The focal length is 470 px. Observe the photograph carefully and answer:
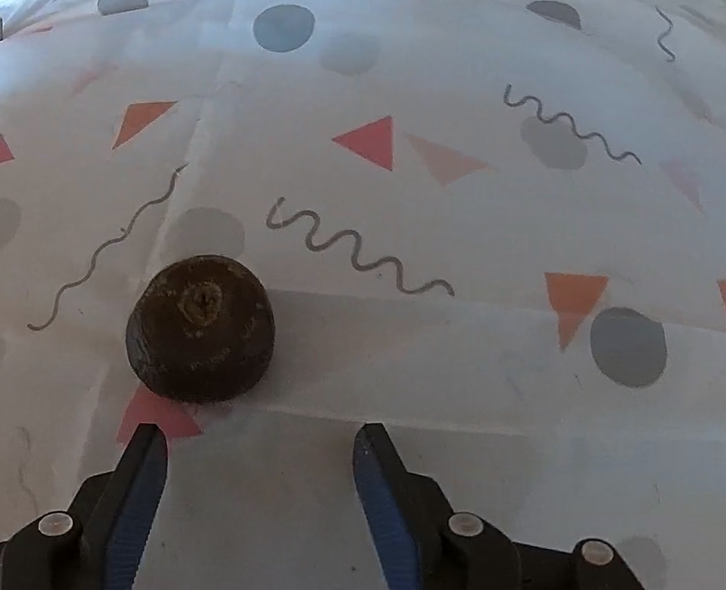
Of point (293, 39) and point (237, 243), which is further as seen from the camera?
point (293, 39)

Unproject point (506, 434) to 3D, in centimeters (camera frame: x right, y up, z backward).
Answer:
(4.3, -3.9, -12.7)

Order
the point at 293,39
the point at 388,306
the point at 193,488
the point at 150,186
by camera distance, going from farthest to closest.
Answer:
the point at 293,39
the point at 150,186
the point at 388,306
the point at 193,488

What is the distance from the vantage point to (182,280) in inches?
4.88

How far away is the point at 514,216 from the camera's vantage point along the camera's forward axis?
162 mm

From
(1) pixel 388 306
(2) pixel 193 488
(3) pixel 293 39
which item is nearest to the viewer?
(2) pixel 193 488

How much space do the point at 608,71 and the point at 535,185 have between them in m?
0.087

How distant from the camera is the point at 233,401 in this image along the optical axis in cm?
12.9

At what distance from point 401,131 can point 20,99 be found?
0.207 meters

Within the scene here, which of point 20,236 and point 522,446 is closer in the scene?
point 522,446

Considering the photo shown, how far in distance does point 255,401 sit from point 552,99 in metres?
0.180

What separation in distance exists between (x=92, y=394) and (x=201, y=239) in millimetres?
65

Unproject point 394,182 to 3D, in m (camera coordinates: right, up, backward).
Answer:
(0.013, 0.041, -0.167)

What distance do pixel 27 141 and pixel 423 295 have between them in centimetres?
19.9

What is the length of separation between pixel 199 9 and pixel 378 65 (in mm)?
101

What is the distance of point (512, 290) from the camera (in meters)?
0.148

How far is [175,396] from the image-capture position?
0.389 ft

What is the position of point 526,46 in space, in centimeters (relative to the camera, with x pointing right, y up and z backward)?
(8.5, 11.7, -19.4)

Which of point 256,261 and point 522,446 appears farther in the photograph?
point 256,261

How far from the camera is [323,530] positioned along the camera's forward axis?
11.5 cm

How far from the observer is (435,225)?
159 mm

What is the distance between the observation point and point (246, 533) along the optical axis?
0.369 ft

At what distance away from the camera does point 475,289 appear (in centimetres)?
14.8
